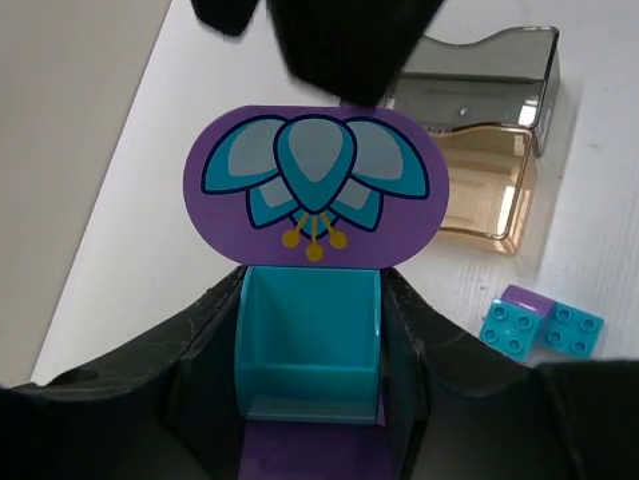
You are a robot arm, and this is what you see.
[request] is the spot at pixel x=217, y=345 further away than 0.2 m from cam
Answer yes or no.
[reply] no
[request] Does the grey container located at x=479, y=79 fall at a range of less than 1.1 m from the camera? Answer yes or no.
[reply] yes
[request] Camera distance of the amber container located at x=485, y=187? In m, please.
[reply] Looks like 0.419 m.
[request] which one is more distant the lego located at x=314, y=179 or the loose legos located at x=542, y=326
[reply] The loose legos, by depth.
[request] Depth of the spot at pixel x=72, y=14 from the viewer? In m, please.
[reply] Roughly 0.575 m.
